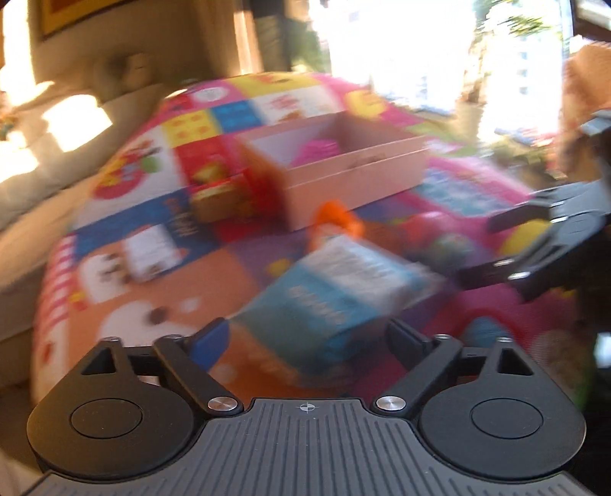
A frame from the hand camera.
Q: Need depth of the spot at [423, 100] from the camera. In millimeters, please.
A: 2241
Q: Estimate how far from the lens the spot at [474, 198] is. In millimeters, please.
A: 316
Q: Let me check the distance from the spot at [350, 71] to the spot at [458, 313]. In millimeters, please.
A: 3196
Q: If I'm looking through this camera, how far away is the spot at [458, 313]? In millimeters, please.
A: 189
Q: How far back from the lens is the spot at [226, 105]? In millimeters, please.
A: 527
